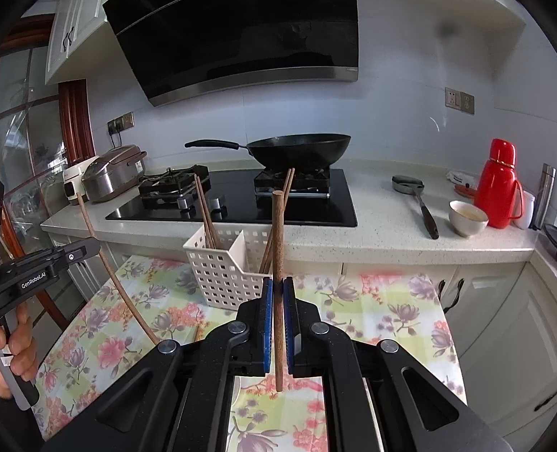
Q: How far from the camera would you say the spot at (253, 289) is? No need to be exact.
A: ~0.35 m
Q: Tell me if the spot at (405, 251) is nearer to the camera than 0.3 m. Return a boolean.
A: False
